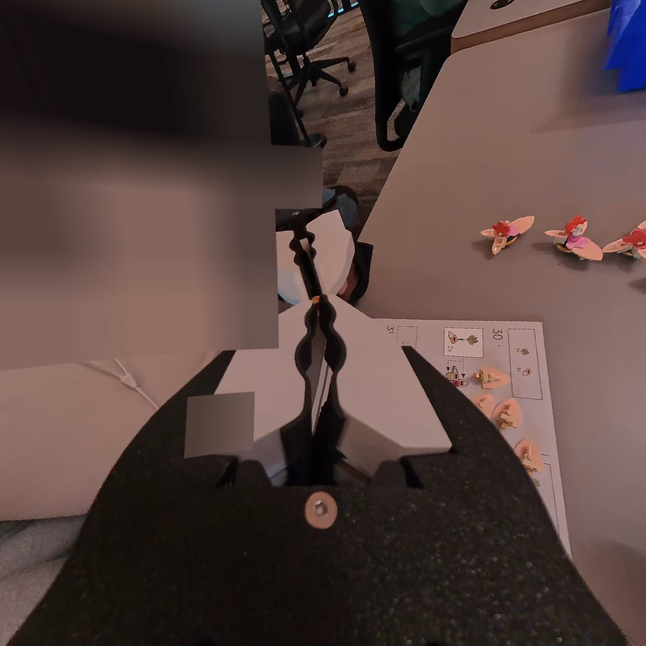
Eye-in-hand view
Less than 40 centimetres between the lens and the point at column 629, row 520?
[A] No
[B] Yes
-> B
What distance separates the point at column 185, row 367 from the camera?
[A] 36.3 centimetres
[B] 23.1 centimetres
-> B
What's farther from the viewpoint: the point at column 323, row 48 or the point at column 449, row 237?
[A] the point at column 323, row 48
[B] the point at column 449, row 237
-> A
how far away is the point at column 575, row 47 from the camera in this shot
[A] 18.1 centimetres
[B] 33.9 centimetres
-> B
When you look at this picture and think about how far things are from the camera, which would you say is nearer, the point at column 49, row 540 or the point at column 325, row 39?
[A] the point at column 49, row 540
[B] the point at column 325, row 39
-> A
What distance separates the point at column 49, row 540 from the point at column 185, row 367?
[A] 10.9 centimetres
[B] 7.7 centimetres
[C] 15.3 centimetres
-> C
Compute the norm of the vector from the point at column 575, row 47 to the point at column 323, row 48.
[A] 717.7 centimetres
[B] 173.4 centimetres
[C] 85.2 centimetres
[D] 352.7 centimetres
-> D
